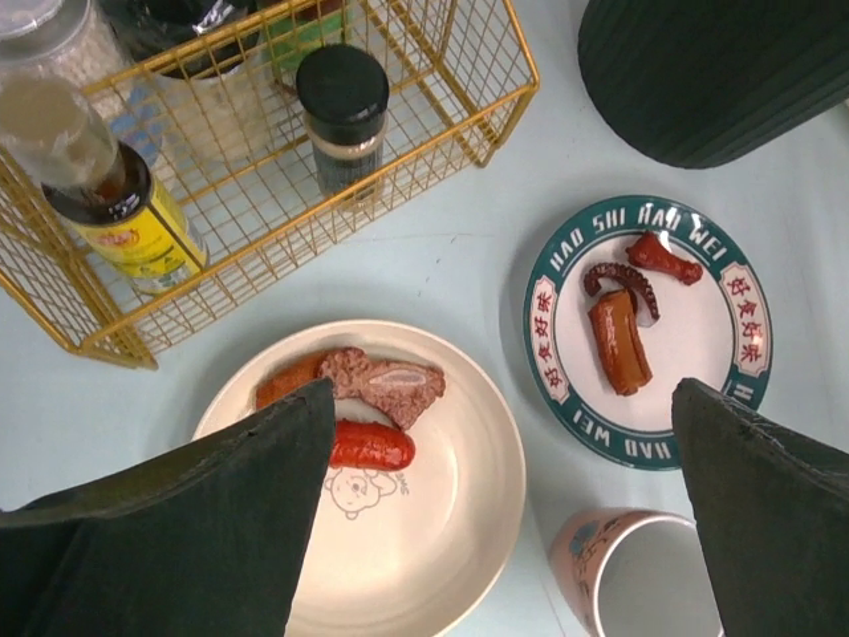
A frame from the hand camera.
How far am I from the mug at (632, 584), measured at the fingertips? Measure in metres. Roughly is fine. 0.27 m
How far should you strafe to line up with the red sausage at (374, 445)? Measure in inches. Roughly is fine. left by 3 in
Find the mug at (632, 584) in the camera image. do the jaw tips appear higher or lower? higher
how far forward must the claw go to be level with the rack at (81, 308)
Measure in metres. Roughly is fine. 0.14 m
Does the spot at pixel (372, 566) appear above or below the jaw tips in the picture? below
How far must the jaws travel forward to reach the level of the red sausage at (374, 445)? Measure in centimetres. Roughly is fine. 8 cm
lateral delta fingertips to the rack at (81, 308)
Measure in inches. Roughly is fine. left by 10 in
